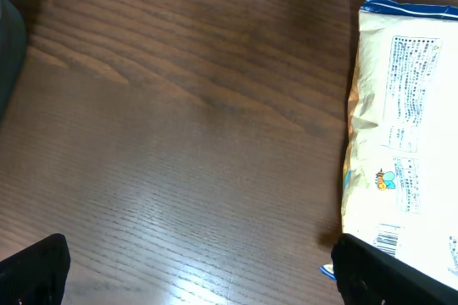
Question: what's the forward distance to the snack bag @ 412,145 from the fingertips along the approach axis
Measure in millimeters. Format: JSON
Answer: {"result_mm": 113}

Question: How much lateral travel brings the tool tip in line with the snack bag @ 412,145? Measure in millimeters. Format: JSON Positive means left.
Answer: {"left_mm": -159}

